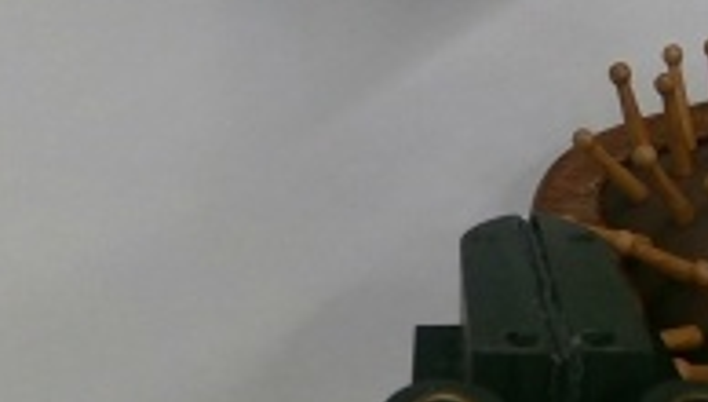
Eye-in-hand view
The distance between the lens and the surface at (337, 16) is 17.6 cm.
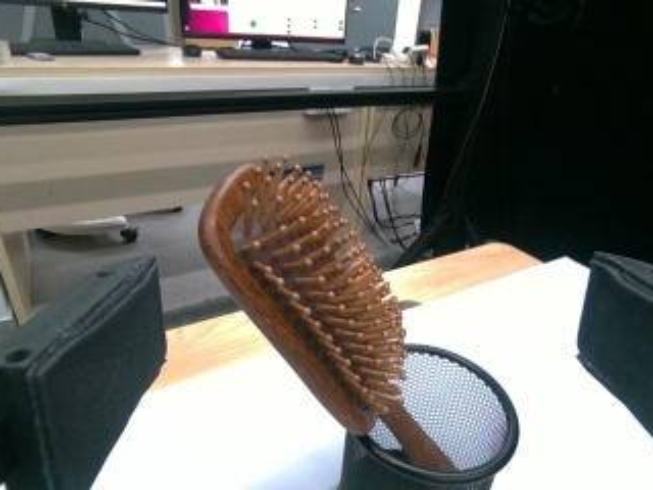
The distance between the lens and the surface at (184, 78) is 118.5 cm.
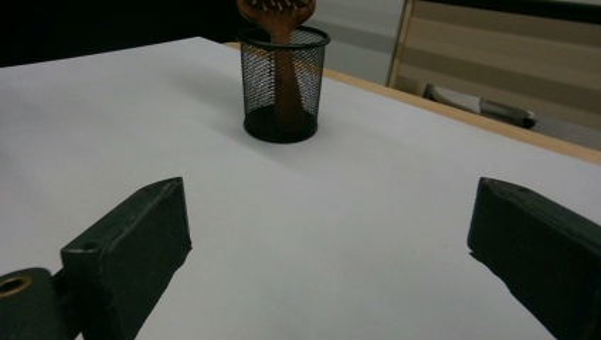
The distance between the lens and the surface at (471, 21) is 119.1 cm.
